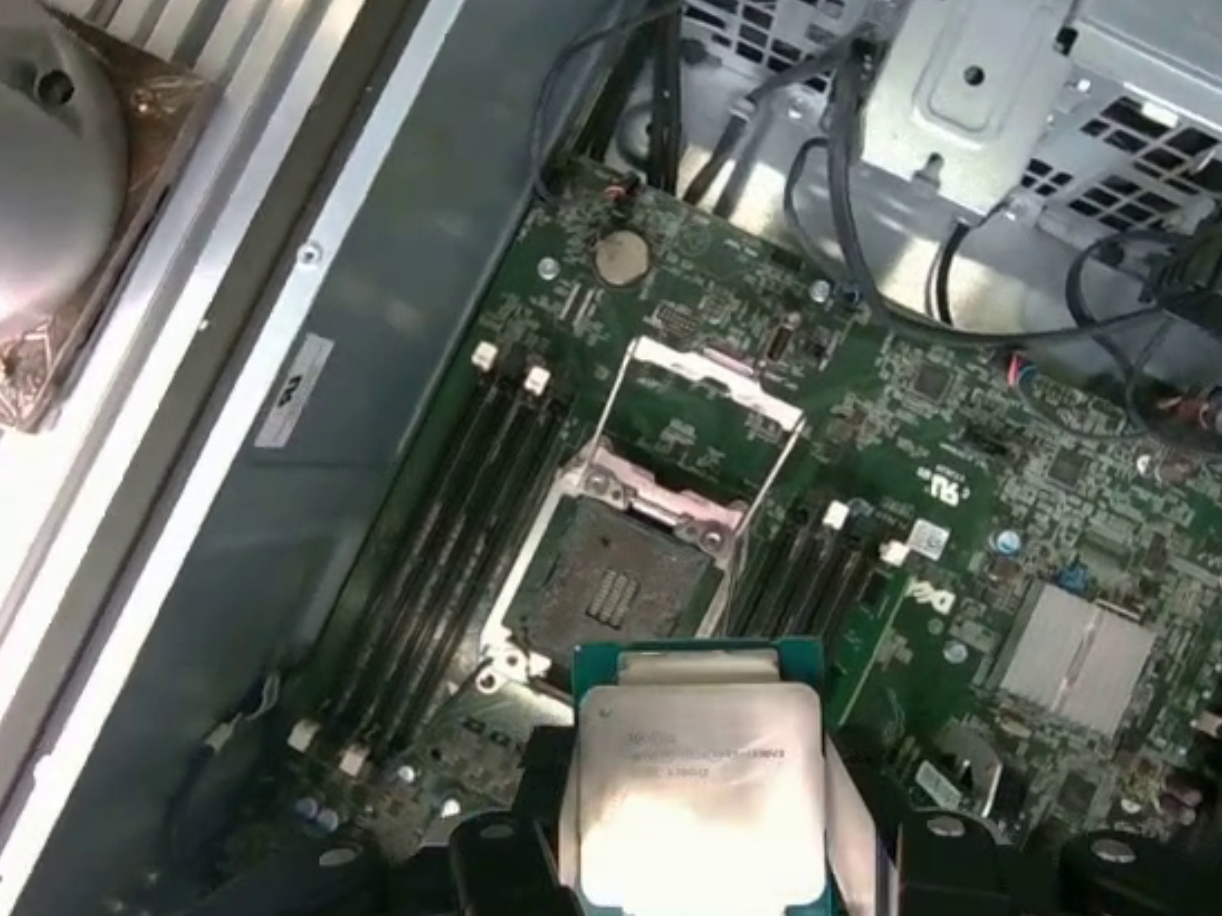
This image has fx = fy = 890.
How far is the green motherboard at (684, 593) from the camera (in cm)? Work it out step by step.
Actual size ≈ 30.8 cm
Edge pixels: (405, 464), (1177, 823)
Apparent size = √((1177 − 405)² + (823 − 464)²) = 851 px
Depth = focal length × actual size / apparent size = 890 × 30.8 / 851 = 32.2 cm
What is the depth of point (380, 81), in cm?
18.2
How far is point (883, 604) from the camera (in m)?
0.294
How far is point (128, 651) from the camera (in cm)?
17.7
